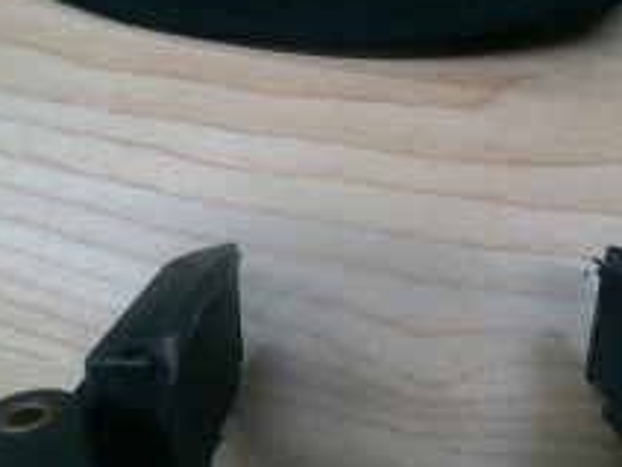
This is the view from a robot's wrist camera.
### Quick one: depth of the surface at (347, 236)? Answer in a sentence.
The camera is separated from the surface at (347, 236) by 122 millimetres.

### Which of the surface at (303, 160) and the surface at (262, 368) is the camera farther from? Answer in a sentence.
In terms of distance to the camera, between the surface at (303, 160) and the surface at (262, 368) the larger belongs to the surface at (303, 160).

### depth from camera for the surface at (283, 127)
Answer in a sentence.
Along the camera's viewing axis, the surface at (283, 127) is 137 millimetres out.

### need distance the surface at (283, 127) to the surface at (573, 259)
Answer in a sentence.
The vector from the surface at (283, 127) to the surface at (573, 259) has a length of 65 millimetres.

### Can you tell me whether the surface at (573, 259) or the surface at (438, 30) is closer to the camera? Answer in a sentence.
When the surface at (573, 259) and the surface at (438, 30) are compared by distance to the camera, the closer is the surface at (573, 259).

### Find the depth of the surface at (247, 315). Answer in a sentence.
The range from the camera to the surface at (247, 315) is 114 millimetres.

### How far is it from the surface at (262, 368) over to the surface at (303, 160)? Answer in a sentence.
The segment joining the surface at (262, 368) and the surface at (303, 160) has a length of 45 millimetres.

